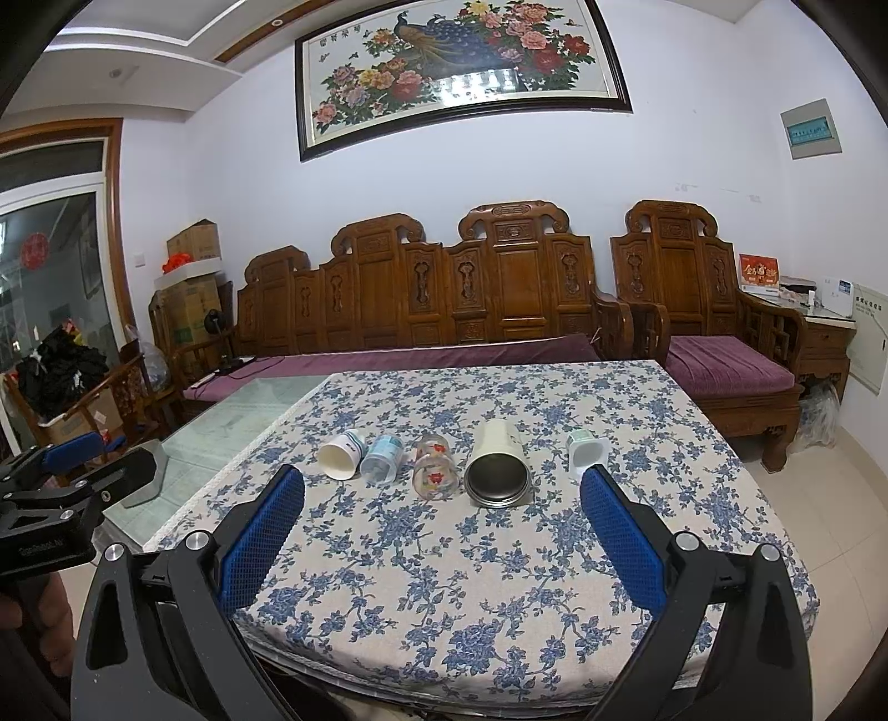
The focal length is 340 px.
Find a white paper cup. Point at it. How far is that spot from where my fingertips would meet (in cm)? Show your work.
Where the fingertips would meet: pixel (445, 468), depth ~ 12.9 cm
White paper cup: pixel (340, 456), depth ~ 54.0 cm
Ahead = object depth - fingertip depth = 54.0 - 12.9 = 41.1 cm
Right of the fingertips ~ -17.0 cm
Down from the fingertips ~ 10.1 cm
Straight-line distance = sqrt(ahead**2 + right**2 + down**2) = sqrt(41.1**2 + (-17.0)**2 + 10.1**2) = 45.6 cm
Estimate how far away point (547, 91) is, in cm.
119.1
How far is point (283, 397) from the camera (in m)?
0.949
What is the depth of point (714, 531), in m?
0.302
